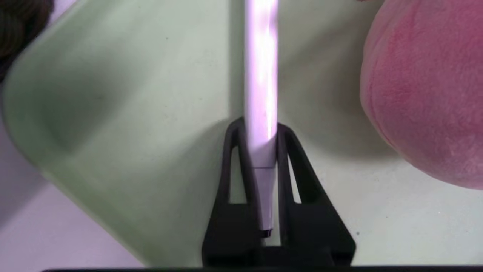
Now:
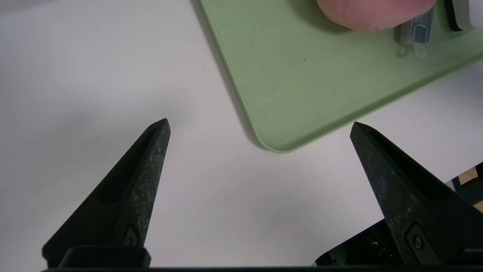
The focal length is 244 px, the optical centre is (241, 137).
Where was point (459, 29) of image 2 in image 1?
out of view
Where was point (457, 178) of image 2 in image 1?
out of view
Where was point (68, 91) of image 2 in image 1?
out of view
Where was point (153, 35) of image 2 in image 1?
out of view
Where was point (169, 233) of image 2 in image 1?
out of view
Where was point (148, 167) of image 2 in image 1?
on the gripper
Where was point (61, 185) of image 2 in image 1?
out of view
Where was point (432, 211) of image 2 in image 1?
on the gripper
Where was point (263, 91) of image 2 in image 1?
out of view
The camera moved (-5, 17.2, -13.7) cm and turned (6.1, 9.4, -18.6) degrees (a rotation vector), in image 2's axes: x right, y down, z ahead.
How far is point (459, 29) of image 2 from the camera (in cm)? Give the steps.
Same point in image 1: out of view, so can't triangulate
Depth ≈ 31.0 cm
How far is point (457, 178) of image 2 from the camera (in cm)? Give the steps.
Same point in image 1: out of view, so can't triangulate
Depth ≈ 33.4 cm
